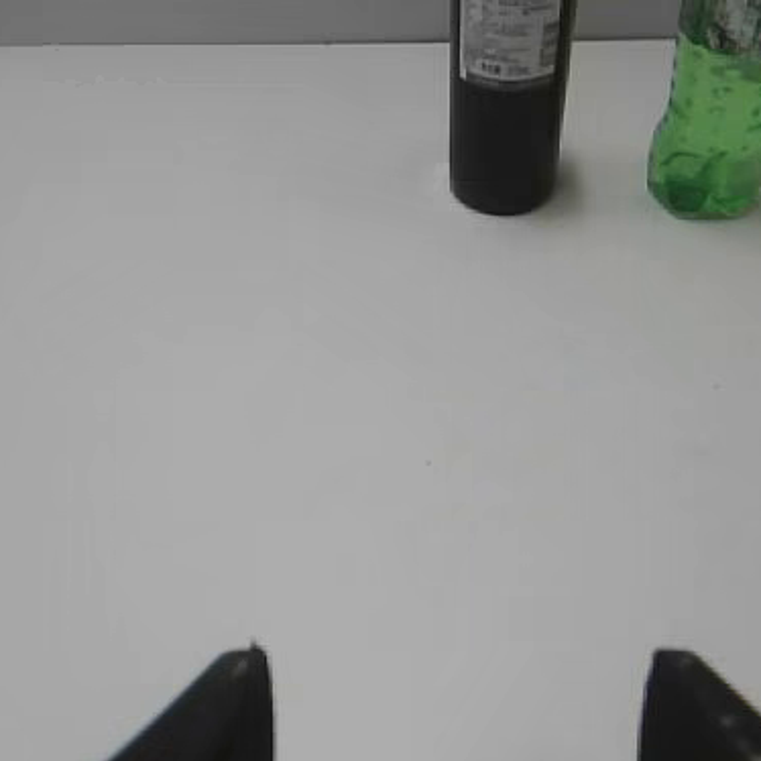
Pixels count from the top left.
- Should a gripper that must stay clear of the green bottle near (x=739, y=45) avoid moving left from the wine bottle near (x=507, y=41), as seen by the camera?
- no
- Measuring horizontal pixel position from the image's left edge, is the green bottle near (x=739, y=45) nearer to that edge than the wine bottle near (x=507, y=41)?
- no
